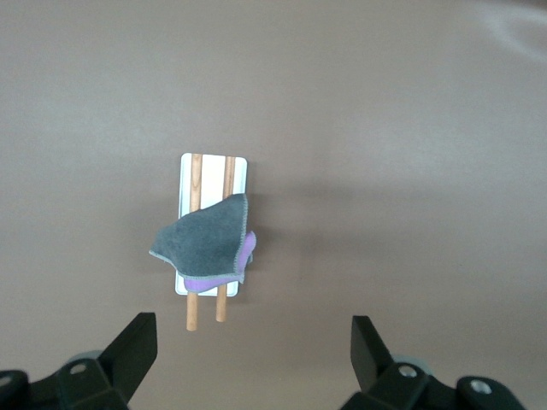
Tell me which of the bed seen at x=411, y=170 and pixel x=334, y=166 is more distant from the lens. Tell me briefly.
I can't see the bed here.
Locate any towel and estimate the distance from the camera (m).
x=205, y=243, 0.430 m
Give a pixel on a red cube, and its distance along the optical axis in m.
I don't see the red cube anywhere in the frame.
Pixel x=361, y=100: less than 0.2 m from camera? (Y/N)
N
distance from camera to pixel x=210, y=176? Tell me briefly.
0.486 m from the camera.
